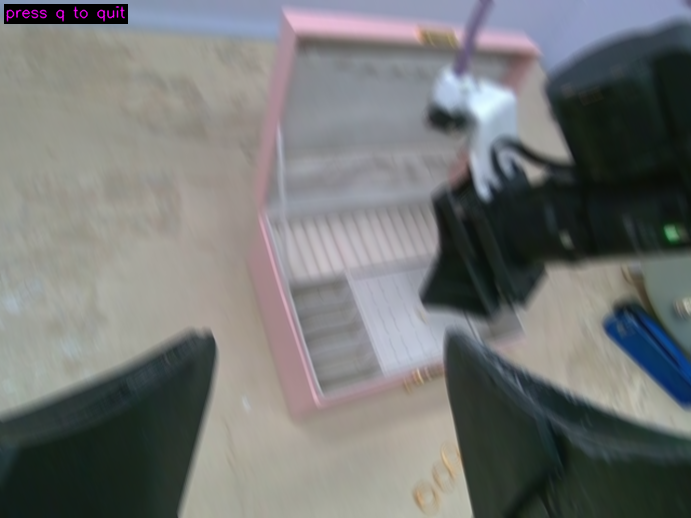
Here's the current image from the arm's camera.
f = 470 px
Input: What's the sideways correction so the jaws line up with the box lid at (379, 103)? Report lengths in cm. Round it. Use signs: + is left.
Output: -3
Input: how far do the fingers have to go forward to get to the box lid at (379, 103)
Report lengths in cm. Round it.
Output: 28
